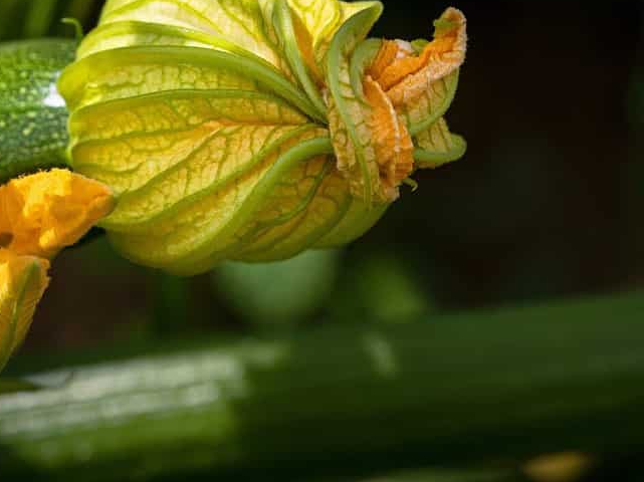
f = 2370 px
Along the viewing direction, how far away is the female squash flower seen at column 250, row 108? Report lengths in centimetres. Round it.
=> roughly 55 centimetres
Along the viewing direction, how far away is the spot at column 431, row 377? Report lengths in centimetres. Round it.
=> roughly 72 centimetres
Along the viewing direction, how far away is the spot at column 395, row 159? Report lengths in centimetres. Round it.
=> roughly 54 centimetres
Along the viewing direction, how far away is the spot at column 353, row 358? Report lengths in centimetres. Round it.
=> roughly 72 centimetres
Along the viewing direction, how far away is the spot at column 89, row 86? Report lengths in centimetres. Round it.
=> roughly 58 centimetres
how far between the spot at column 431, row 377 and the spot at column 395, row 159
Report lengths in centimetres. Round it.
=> roughly 19 centimetres
